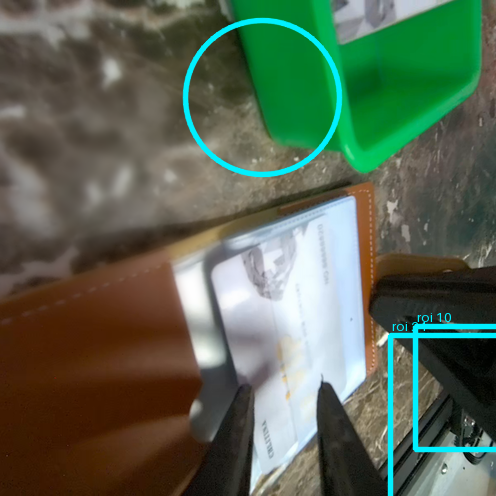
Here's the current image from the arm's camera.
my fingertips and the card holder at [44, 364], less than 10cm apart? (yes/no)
yes
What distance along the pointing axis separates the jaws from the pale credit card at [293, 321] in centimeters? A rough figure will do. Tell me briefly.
Looks like 2cm.
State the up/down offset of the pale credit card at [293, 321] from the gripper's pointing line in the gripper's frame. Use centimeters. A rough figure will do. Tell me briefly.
It's 1cm up.
